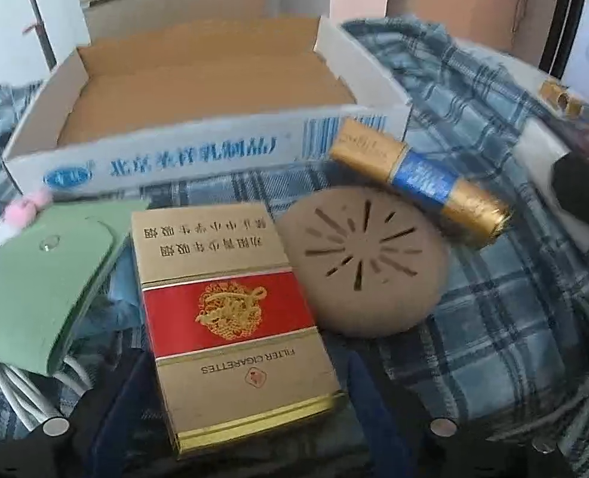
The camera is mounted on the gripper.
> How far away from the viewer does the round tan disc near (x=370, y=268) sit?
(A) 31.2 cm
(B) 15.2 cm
(B)
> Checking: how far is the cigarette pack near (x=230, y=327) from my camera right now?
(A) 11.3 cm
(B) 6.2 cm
(A)
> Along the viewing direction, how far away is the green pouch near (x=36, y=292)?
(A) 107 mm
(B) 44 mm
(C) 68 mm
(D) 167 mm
(A)
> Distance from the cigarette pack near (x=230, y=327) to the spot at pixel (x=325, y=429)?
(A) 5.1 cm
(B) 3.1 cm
(A)
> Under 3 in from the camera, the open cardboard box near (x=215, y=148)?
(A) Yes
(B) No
(B)
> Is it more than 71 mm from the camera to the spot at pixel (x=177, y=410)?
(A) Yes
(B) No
(A)
